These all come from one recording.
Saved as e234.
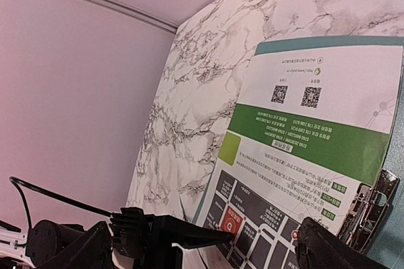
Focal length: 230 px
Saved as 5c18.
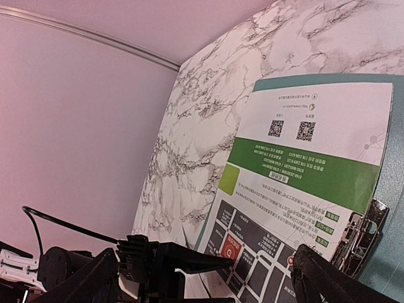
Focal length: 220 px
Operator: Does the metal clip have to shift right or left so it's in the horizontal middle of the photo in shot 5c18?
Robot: left
